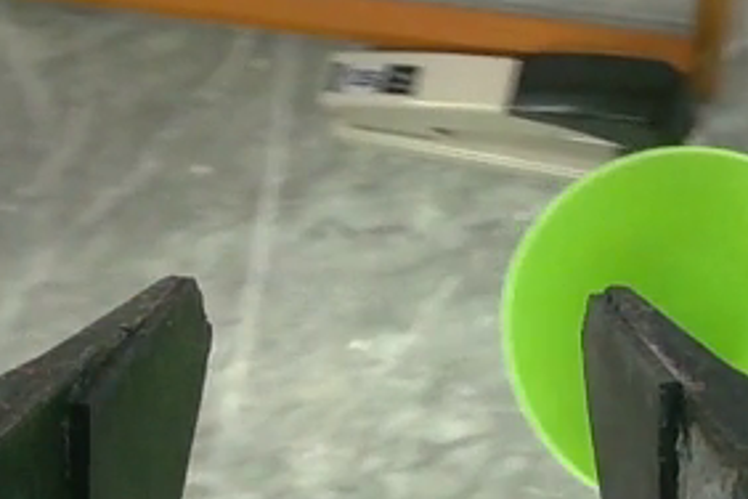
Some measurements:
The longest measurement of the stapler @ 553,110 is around 145 millimeters.
